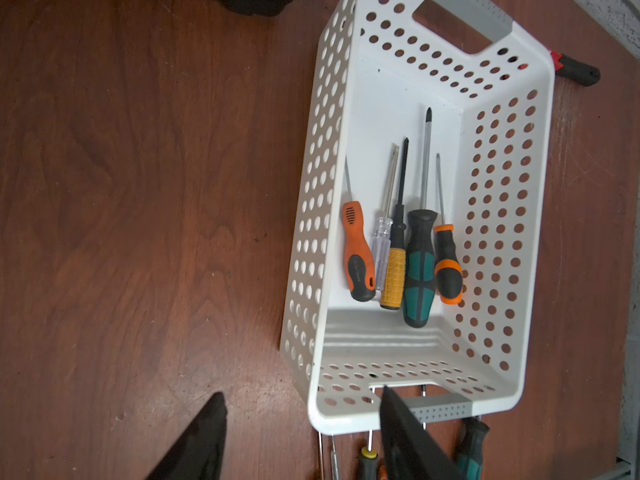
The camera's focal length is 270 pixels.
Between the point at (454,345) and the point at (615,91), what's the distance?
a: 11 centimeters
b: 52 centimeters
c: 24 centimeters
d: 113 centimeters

b: 52 centimeters

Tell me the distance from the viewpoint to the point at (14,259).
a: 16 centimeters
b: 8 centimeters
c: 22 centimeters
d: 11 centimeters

a: 16 centimeters

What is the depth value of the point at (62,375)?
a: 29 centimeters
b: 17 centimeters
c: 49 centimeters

b: 17 centimeters

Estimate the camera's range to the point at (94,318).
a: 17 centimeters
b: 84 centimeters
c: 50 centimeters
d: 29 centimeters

a: 17 centimeters

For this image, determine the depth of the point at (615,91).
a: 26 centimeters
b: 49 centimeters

b: 49 centimeters

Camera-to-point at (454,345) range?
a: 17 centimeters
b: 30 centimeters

b: 30 centimeters

